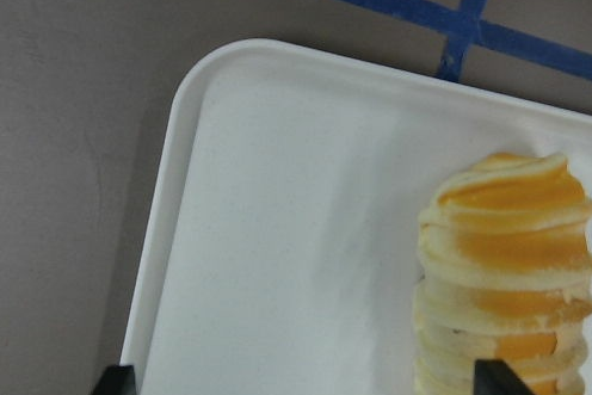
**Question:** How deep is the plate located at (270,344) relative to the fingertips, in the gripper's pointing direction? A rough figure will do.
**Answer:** Only counting the approach direction, the plate located at (270,344) is forward of the fingertip plane by 8 centimetres.

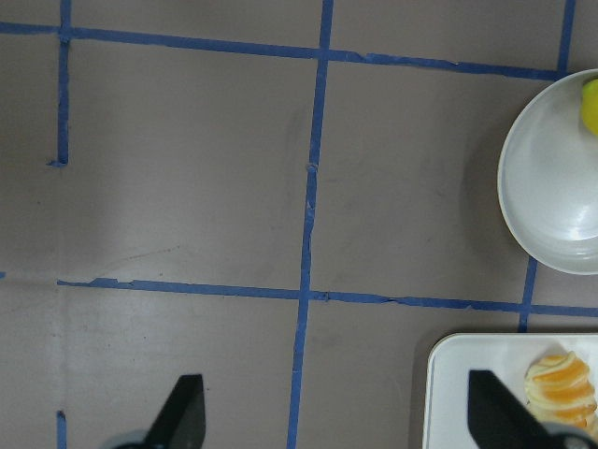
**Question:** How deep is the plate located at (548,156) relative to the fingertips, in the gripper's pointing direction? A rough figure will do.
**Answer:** Only counting the approach direction, the plate located at (548,156) is forward of the fingertip plane by 29 centimetres.

